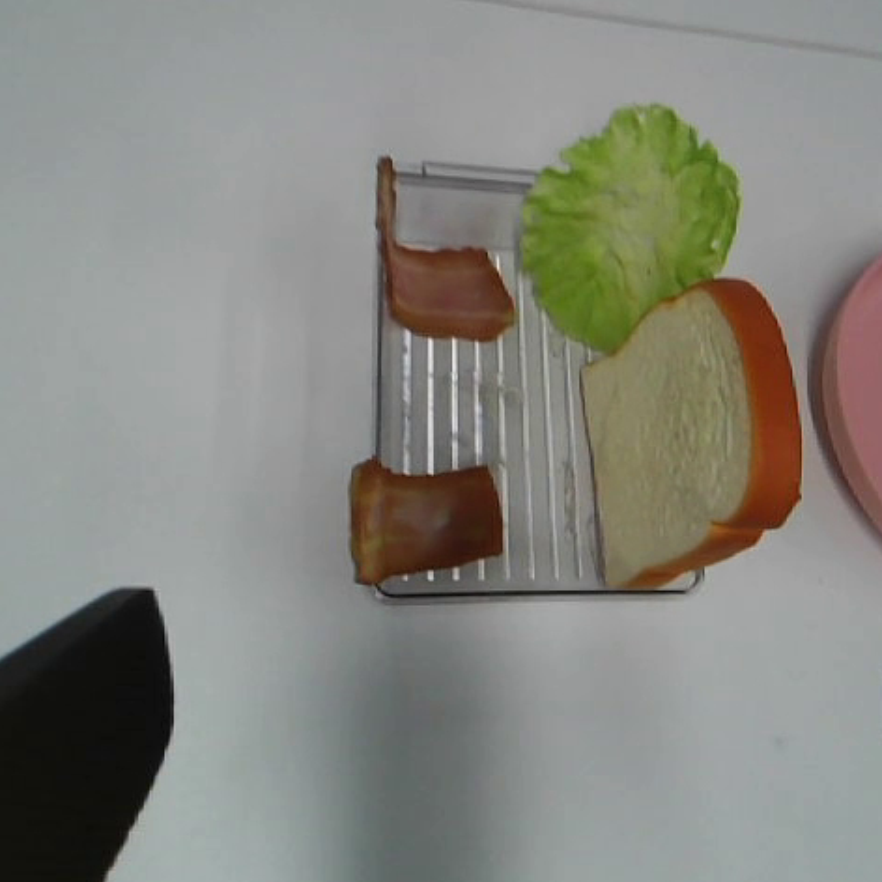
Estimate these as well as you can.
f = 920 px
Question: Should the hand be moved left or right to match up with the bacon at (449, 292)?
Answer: Left

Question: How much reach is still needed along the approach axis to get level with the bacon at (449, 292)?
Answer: 330 mm

